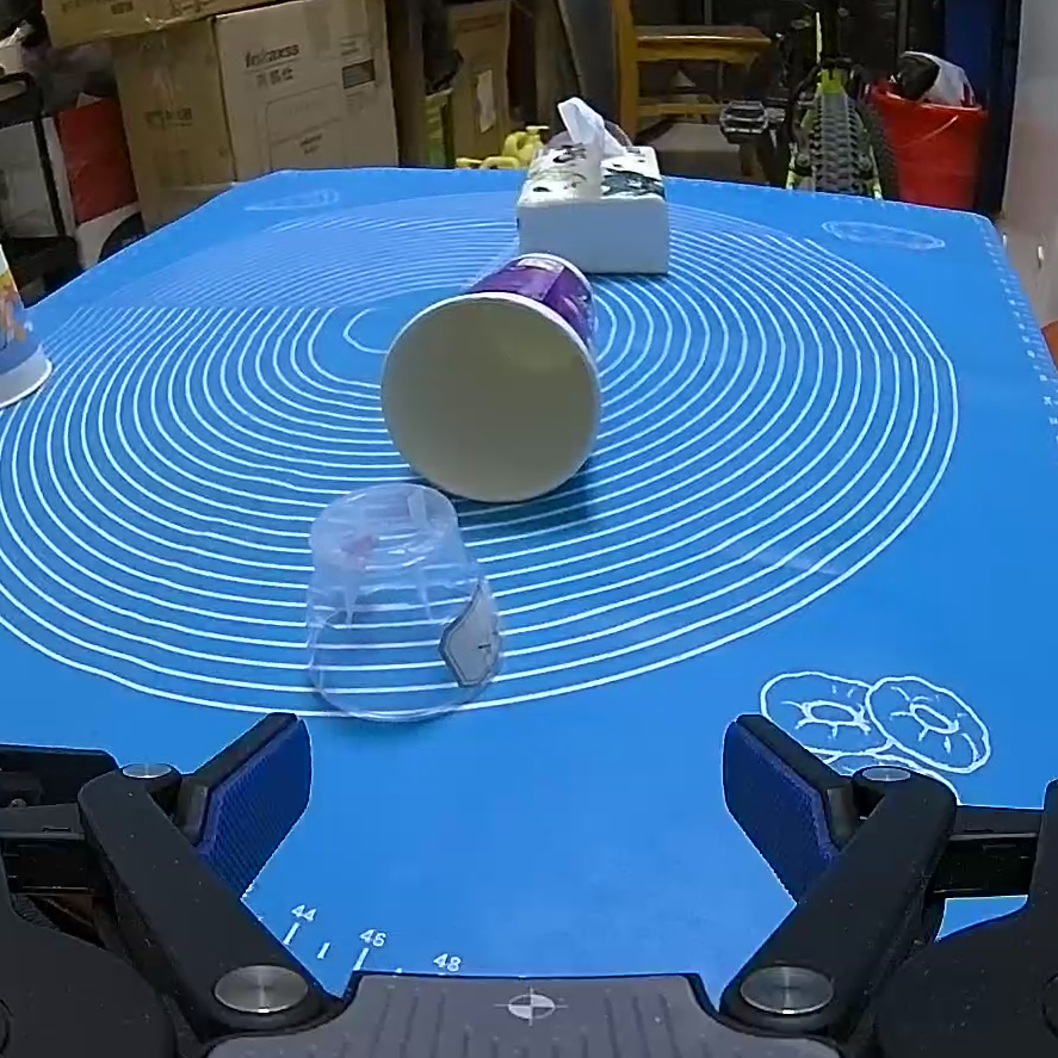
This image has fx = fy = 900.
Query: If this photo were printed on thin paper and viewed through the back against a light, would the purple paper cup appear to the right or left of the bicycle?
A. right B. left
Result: A.
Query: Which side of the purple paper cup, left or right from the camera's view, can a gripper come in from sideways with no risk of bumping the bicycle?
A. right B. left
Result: B.
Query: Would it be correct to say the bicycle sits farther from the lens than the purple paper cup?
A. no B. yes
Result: B.
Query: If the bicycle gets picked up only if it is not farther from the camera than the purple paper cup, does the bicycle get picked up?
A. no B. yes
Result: A.
